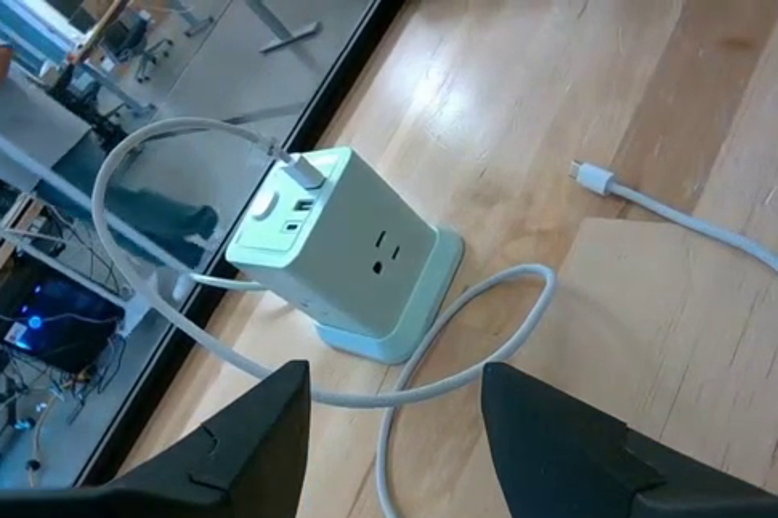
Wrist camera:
Query: Does the TCP fall short of the pale green charger cube after 310 millimetres along its heading?
Result: No
Query: Looking at the gripper, is the pale green charger cube off to its left or its right?
Result: left
